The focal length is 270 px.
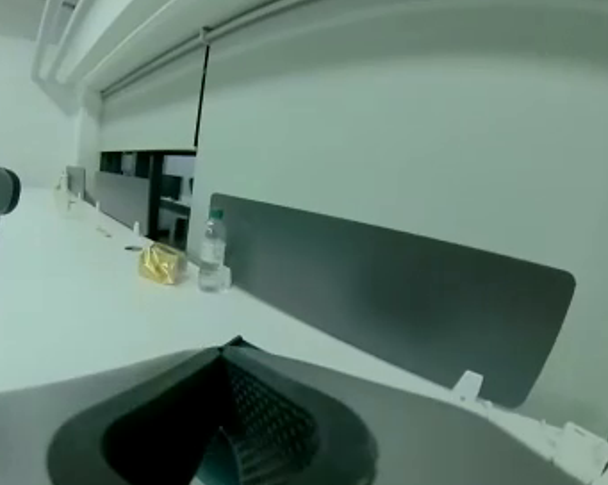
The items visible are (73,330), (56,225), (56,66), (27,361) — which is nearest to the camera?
(27,361)

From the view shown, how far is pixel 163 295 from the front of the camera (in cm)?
60.6

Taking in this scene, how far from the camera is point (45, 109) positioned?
1863 millimetres

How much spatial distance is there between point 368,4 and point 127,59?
162.2cm

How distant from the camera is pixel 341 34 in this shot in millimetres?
757

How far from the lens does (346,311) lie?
56.1 centimetres

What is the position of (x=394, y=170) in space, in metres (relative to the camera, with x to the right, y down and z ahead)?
(0.255, -0.193, 0.739)

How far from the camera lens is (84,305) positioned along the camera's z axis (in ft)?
1.485

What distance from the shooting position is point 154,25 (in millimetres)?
1010

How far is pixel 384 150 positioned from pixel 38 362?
91.1cm

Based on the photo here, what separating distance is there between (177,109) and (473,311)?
1.543 metres

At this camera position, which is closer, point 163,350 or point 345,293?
point 163,350

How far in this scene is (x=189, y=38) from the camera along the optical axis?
1.129 m

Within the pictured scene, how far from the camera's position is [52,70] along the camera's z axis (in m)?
1.629

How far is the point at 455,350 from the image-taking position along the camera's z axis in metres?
0.452

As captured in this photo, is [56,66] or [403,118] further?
[56,66]

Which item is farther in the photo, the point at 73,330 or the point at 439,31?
the point at 439,31

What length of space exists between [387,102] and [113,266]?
94.8cm

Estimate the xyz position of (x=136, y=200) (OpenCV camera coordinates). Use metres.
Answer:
(-0.732, -0.181, 1.017)

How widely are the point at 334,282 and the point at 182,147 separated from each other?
114.8 cm

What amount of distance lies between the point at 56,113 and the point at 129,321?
127.97 inches

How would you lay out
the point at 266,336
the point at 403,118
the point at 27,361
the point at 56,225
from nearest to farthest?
the point at 27,361
the point at 266,336
the point at 403,118
the point at 56,225

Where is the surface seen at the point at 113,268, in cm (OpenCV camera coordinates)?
(-55.6, 8.8, 66.3)
